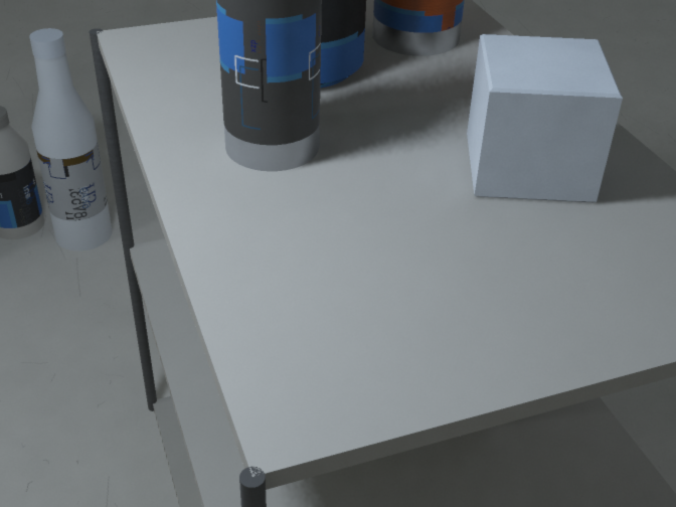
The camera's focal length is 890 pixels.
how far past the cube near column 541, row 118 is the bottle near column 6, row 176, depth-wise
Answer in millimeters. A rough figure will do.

The bottle near column 6, row 176 is farther by 511mm.

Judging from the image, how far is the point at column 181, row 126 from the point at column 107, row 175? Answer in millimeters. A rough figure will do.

Estimated: 618mm.

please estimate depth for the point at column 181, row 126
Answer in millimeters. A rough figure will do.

The camera is 467mm from the point at column 181, row 126.

